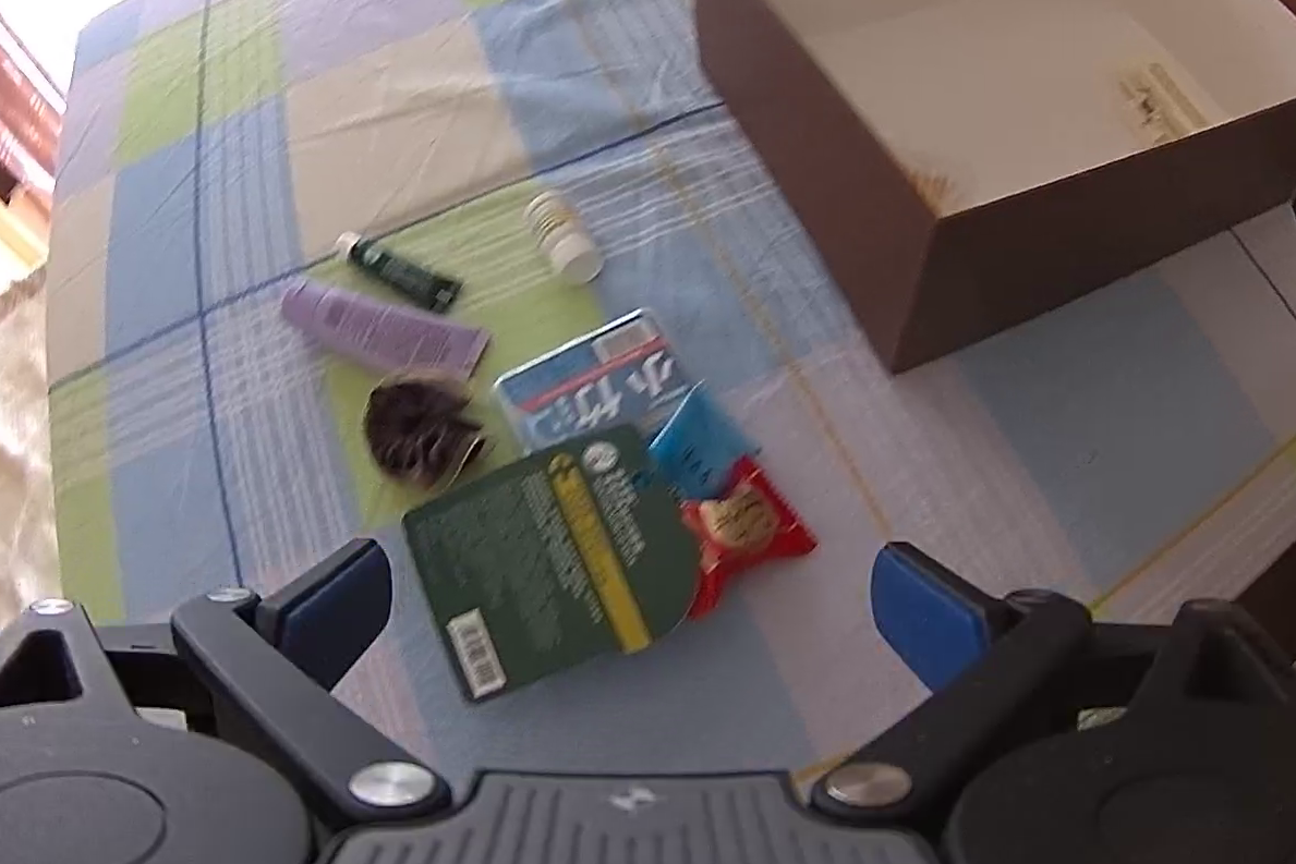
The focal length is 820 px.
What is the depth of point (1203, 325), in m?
0.37
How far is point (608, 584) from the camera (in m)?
0.31
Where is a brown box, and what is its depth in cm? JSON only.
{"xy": [1031, 266], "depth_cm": 32.9}
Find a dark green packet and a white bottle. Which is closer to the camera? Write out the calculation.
Dark green packet: pixel (557, 560), depth ~ 31.7 cm
White bottle: pixel (565, 235), depth ~ 41.2 cm
Depths: 31.7 < 41.2
Answer: dark green packet
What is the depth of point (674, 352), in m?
0.40
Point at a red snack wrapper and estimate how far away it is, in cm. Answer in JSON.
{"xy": [748, 527], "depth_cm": 32.1}
